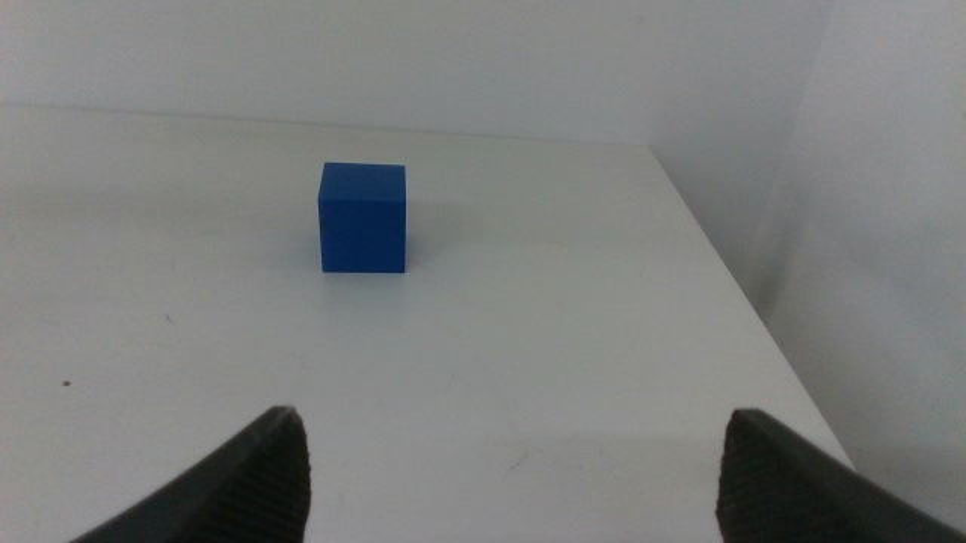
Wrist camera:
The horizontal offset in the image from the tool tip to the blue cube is 8 cm left.
